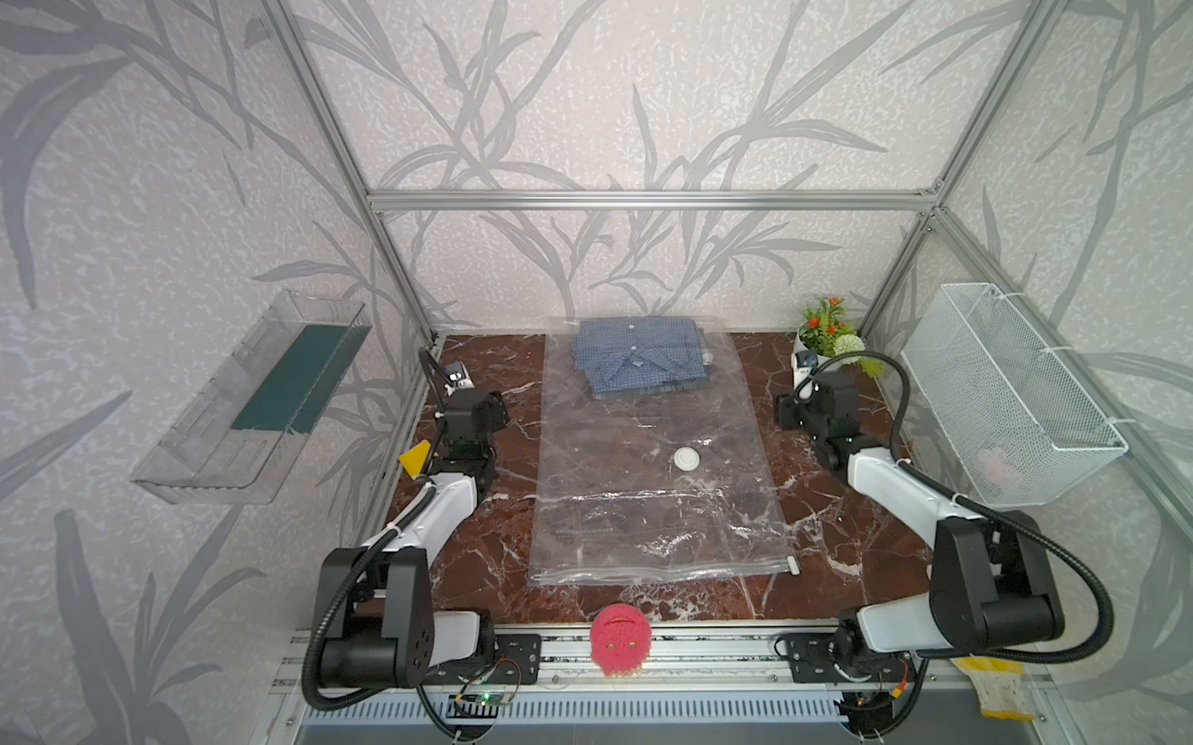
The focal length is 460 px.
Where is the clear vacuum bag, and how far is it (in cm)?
(650, 467), 98.0 cm
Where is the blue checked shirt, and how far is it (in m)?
(615, 354), 1.119 m
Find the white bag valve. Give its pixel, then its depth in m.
(686, 458), 0.975 m
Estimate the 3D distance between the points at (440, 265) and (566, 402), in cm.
45.0
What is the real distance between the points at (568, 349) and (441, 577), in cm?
58.3
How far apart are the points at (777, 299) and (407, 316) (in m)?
0.957
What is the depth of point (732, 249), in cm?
107.9
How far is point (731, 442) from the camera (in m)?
1.005
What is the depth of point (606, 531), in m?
0.888
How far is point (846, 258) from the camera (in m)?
1.103
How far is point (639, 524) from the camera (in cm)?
89.7
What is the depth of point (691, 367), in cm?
111.3
